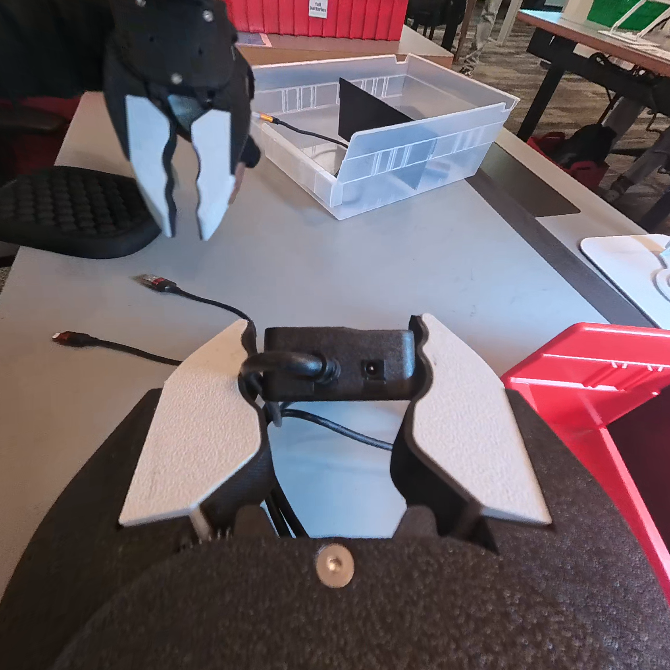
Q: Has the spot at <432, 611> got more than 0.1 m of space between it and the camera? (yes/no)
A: no
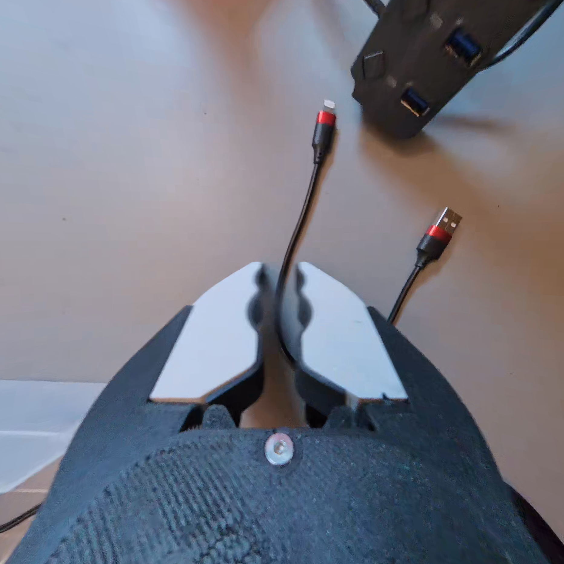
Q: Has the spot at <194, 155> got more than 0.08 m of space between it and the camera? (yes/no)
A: yes
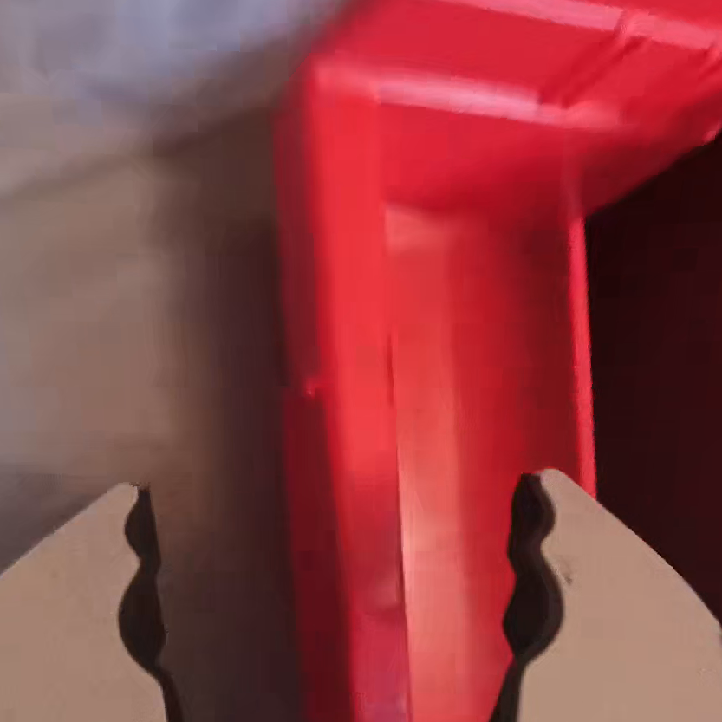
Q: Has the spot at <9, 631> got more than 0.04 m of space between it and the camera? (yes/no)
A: yes
